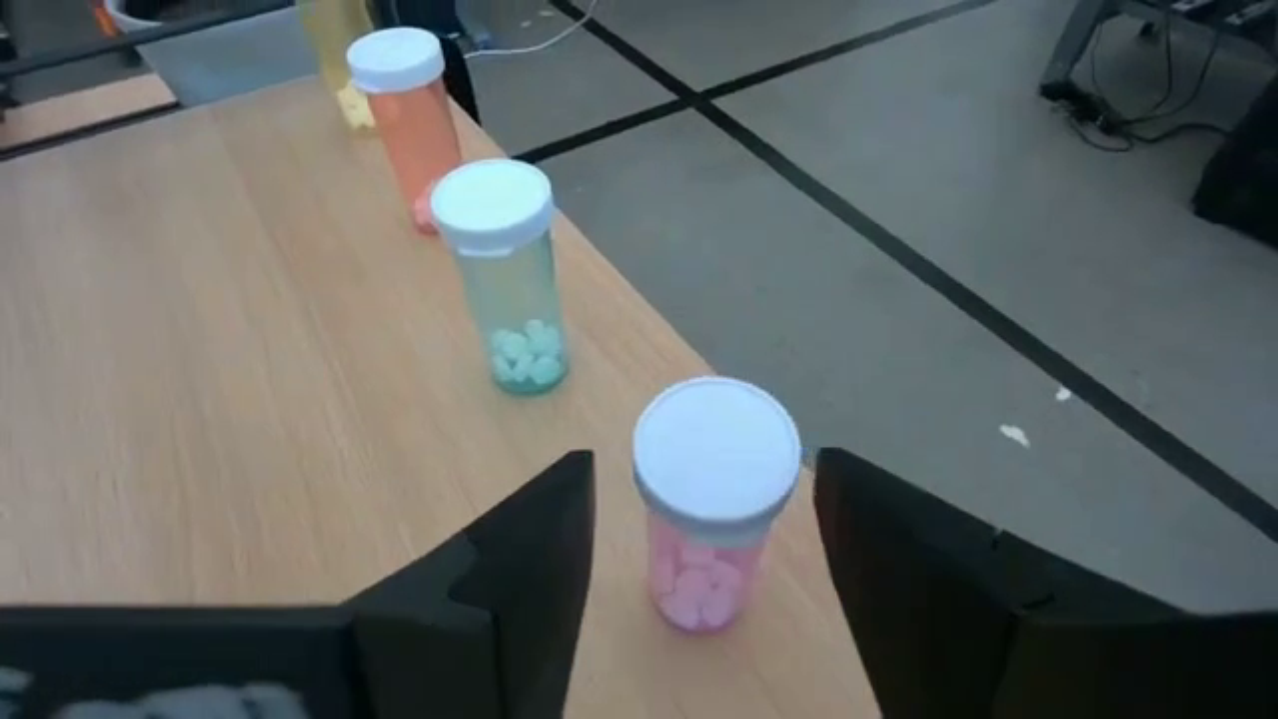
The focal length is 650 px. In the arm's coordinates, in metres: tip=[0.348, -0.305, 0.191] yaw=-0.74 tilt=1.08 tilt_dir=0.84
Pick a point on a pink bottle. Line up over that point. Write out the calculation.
Pink bottle: at (711, 498)
Where the gripper would land: (704, 473)
Error right in the image ≈ 0.000 m
Error up in the image ≈ -0.010 m
Image right, in the arm's axes = (cos(yaw), sin(yaw)) = (cos(-0.74), sin(-0.74)) = (0.738, -0.674)
Image up, in the arm's axes = (-sin(yaw), cos(yaw)) = (0.674, 0.738)
Move = error right × image right + error up × image up = 0.000 × (0.738, -0.674) + (-0.010) × (0.674, 0.738) = (-0.007, -0.007) m
Goal = tip + move = (0.348, -0.305) + (-0.007, -0.007) = (0.341, -0.312) m
Distance to move = √((-0.007)² + (-0.007)²) = 0.010 m
Lined up before the move (within 0.02 m)? 0.010 < 0.02, so yes
